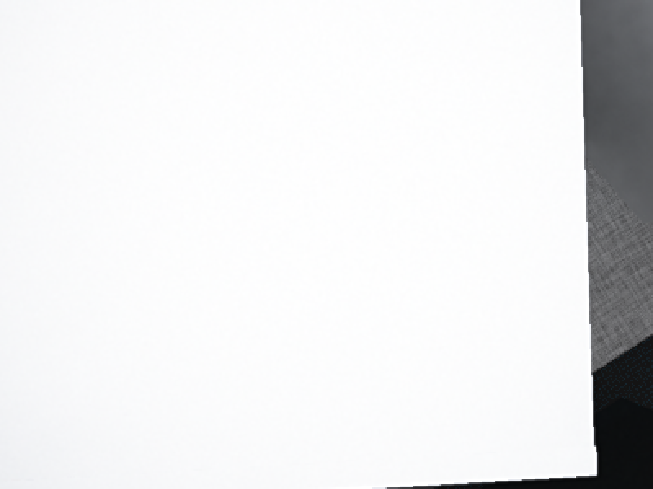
What depth would a depth sensor at the camera report for pixel (49, 383)?
a. 19.6 cm
b. 34.9 cm
Answer: a. 19.6 cm
Can you tell me whether pixel (624, 256) or pixel (348, 395) is closer to the camera?
a. pixel (348, 395)
b. pixel (624, 256)
Answer: a. pixel (348, 395)
Give me the range from the camera to pixel (257, 303).
a. 40.0 cm
b. 20.0 cm
c. 79.8 cm
Answer: b. 20.0 cm
what depth is pixel (286, 259) at
a. 20.1 cm
b. 9.4 cm
Answer: a. 20.1 cm
How far away does pixel (617, 92) sit from the point where this was shot?
a. 47.9 cm
b. 30.5 cm
c. 19.4 cm
Answer: a. 47.9 cm
how far away is pixel (622, 43) from the camera in this shot
a. 43.7 cm
b. 79.2 cm
c. 24.1 cm
Answer: a. 43.7 cm
